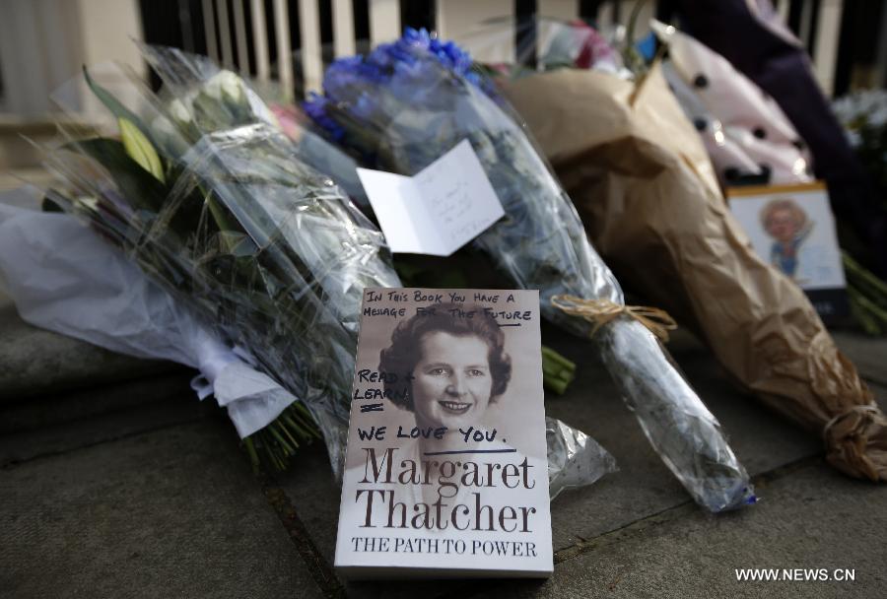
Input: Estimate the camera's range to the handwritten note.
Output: 685mm
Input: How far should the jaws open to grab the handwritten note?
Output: 101mm
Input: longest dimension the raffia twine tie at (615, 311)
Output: 97mm
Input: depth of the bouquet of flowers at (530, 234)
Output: 664mm
